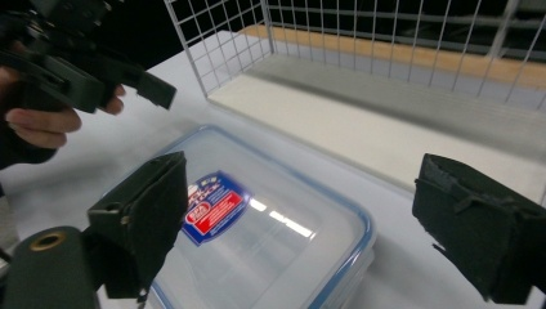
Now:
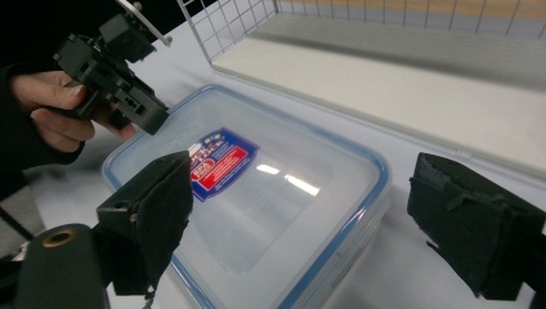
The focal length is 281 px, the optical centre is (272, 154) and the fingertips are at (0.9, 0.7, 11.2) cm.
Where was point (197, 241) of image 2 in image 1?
[191, 285]
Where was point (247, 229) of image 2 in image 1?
[242, 275]
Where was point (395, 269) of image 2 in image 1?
out of view
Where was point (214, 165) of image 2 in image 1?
[210, 209]
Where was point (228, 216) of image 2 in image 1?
[223, 262]
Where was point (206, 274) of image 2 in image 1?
out of view
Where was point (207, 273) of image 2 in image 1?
out of view
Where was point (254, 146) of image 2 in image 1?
[249, 191]
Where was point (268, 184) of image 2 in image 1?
[264, 229]
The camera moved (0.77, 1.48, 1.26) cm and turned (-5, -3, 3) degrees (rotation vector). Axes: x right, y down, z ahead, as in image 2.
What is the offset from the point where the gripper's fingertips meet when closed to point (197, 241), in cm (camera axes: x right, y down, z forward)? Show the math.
Match in image 1: (191, 285)
Lens distortion: small
Corrected for the turn = (191, 285) rotated by (5, 3, -3) degrees = (215, 258)
Disparity in x = 215 - 197 = 18 px
Pixels from centre = 215 - 272 = -57 px
Depth = (focal length × move right - pixels from centre × move ahead) / disparity = (281 × 0.77 - (-57) × 1.26) / 18 = (216.37 - (-71.82)) / 18 = 288.19 / 18 = 16.0 cm
Right of the camera = (x - centre x) × depth / focal length = (197 - 272) × 16.0 / 281 = -4.3 cm
Down from the camera = (y - centre y) × depth / focal length = (241 - 154) × 16.0 / 281 = 5.0 cm
From the fingertips = (right, down, depth) - fingertips = (-4.3, 5.0, 16.0) - (0.9, 0.7, 11.2) = (-5.2, 4.3, 4.8) cm
Between the fingers? no
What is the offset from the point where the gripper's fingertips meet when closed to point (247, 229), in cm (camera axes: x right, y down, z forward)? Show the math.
Match in image 1: (242, 275)
Lens distortion: small
Corrected for the turn = (242, 275) rotated by (5, 3, -3) degrees = (263, 248)
Disparity in y = 248 - 229 = 19 px
Pixels from centre = 248 - 154 = 94 px
Depth = (focal length × move down - pixels from centre × move ahead) / disparity = (281 × 1.48 - 94 × 1.26) / 19 = (415.88 - 118.44) / 19 = 297.44 / 19 = 15.7 cm
Right of the camera = (x - centre x) × depth / focal length = (247 - 272) × 15.7 / 281 = -1.4 cm
Down from the camera = (y - centre y) × depth / focal length = (229 - 154) × 15.7 / 281 = 4.2 cm
From the fingertips = (right, down, depth) - fingertips = (-1.4, 4.2, 15.7) - (0.9, 0.7, 11.2) = (-2.3, 3.5, 4.5) cm
Between the fingers? no
